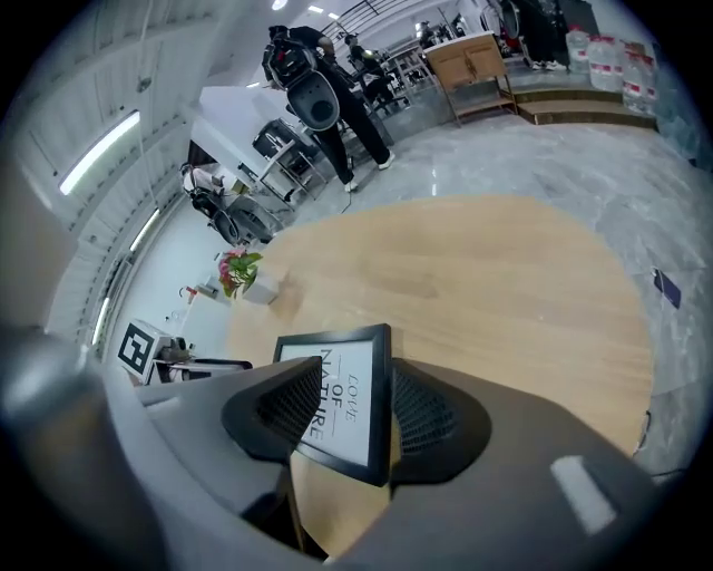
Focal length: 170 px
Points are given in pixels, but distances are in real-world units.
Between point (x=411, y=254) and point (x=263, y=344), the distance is 341 millimeters.
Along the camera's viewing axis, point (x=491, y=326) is 122 millimeters out.
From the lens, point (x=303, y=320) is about 280 millimeters away.
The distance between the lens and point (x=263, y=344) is 325 millimeters.
